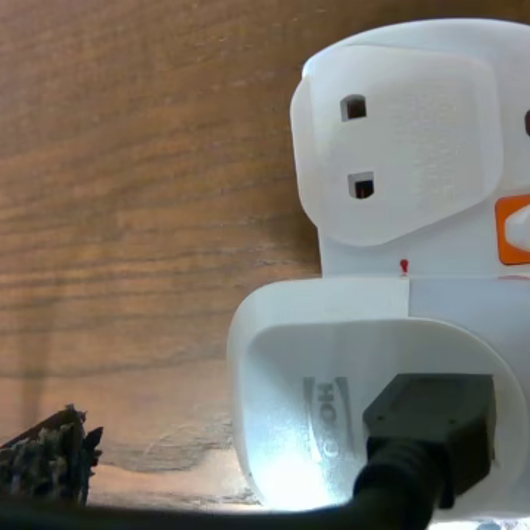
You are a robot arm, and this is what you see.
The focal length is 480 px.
- hand move to the white adapter: 1.2 inches right, 2.1 inches up and 1.5 inches forward
